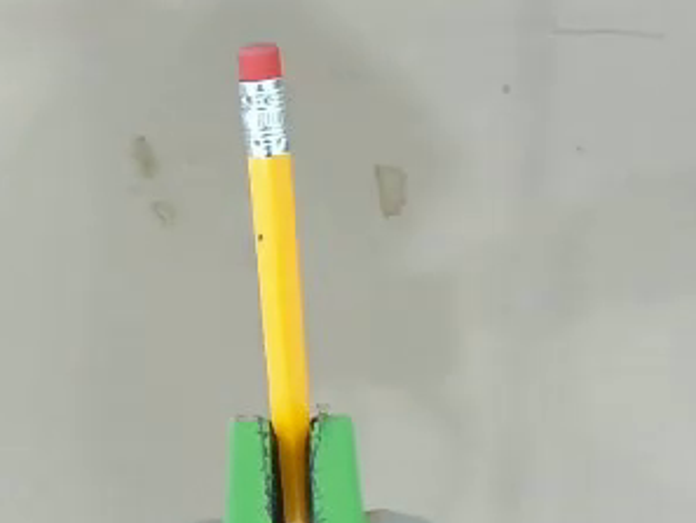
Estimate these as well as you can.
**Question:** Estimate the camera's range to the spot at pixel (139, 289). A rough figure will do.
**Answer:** 8 inches

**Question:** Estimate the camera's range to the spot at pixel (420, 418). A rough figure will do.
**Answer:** 9 inches

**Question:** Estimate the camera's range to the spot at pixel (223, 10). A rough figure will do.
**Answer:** 7 inches

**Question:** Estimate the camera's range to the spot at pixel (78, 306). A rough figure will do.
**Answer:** 8 inches

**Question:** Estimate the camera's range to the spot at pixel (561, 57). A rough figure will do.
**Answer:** 7 inches

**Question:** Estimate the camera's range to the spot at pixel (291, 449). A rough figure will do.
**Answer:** 6 inches

